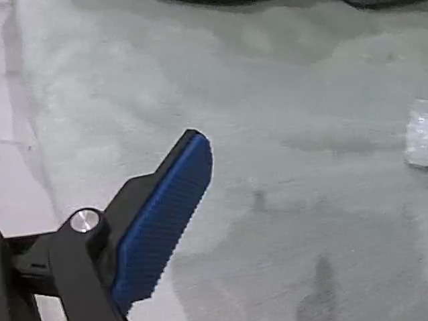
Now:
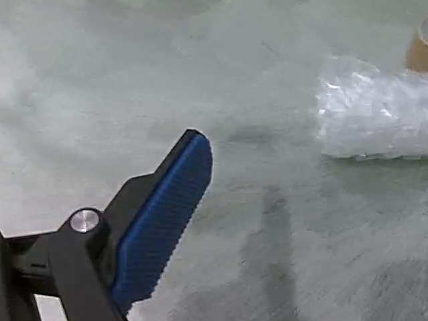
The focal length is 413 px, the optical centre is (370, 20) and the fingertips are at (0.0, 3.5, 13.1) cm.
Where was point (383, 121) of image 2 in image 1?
out of view
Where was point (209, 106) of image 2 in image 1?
[328, 128]
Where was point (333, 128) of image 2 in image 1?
[421, 145]
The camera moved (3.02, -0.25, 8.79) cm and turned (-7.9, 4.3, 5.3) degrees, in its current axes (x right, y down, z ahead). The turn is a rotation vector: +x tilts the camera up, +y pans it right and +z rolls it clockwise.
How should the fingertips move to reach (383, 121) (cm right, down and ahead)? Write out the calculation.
Same point in image 1: out of view, so can't triangulate
Estimated depth ≈ 15.1 cm
Right of the camera = (x − centre x) × depth ÷ focal length = (383 − 370) × 15.1 ÷ 413 = 0.5 cm
Down from the camera = (y − centre y) × depth ÷ focal length = (121 − 20) × 15.1 ÷ 413 = 3.7 cm
From the fingertips = (right, down, depth) − fingertips = (0.5, 3.7, 15.1) − (0.0, 3.5, 13.1) = (0.5, 0.2, 2.0) cm
Between the fingers? no
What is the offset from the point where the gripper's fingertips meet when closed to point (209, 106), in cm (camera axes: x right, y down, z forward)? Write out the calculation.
Same point in image 1: (328, 128)
Lens distortion: too large to triangulate
Estimated depth ≈ 17.0 cm
Right of the camera ≈ -7.1 cm
Down from the camera ≈ 3.8 cm
From the fingertips = (right, down, depth) − fingertips = (-7.1, 3.8, 17.0) − (0.0, 3.5, 13.1) = (-7.1, 0.3, 3.9) cm
Between the fingers? no
